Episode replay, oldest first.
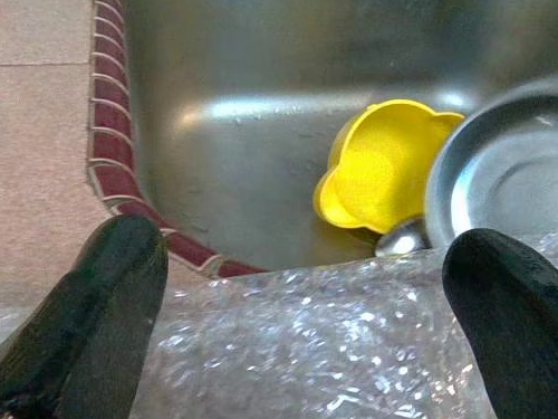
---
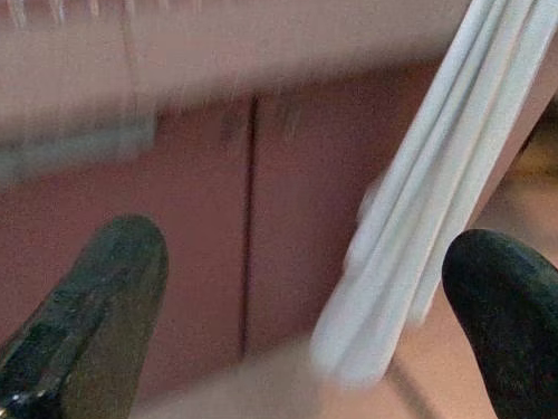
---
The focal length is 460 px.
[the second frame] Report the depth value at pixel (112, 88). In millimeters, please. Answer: Pixel (112, 88) appears at a camera distance of 284 millimeters.
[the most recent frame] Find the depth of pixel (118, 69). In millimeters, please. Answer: The camera sees pixel (118, 69) at a depth of 278 millimeters.
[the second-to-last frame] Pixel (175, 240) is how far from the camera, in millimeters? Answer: Pixel (175, 240) lies at roughly 138 millimeters from the camera.
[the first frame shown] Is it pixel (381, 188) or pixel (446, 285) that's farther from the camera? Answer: Comparing pixel (381, 188) with pixel (446, 285), the object at greater depth is pixel (381, 188).
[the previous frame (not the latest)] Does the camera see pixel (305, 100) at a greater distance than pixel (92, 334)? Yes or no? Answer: Yes.
